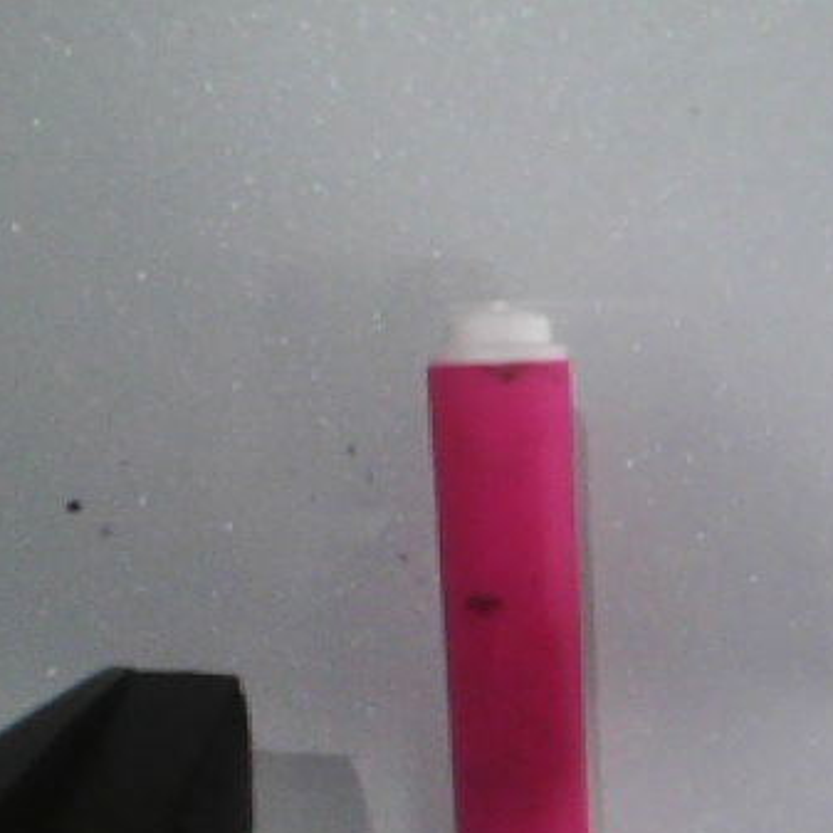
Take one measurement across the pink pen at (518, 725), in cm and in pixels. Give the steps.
Actual size ≈ 1.6 cm
Endpoints: (450, 730), (586, 722)
Size in pixels = √((586 − 450)² + (730 − 722)²) = 136 px
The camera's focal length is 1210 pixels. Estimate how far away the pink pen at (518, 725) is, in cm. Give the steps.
Distance from the camera = focal length × actual size ÷ size in pixels = 1210 × 1.6 ÷ 136 = 14.2 cm
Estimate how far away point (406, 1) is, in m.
0.143
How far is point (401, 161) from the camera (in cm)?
14.5
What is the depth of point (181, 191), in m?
0.146
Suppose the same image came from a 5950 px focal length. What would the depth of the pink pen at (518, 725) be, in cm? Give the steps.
Distance from the camera = focal length × actual size ÷ size in pixels = 5950 × 1.6 ÷ 136 = 70.0 cm
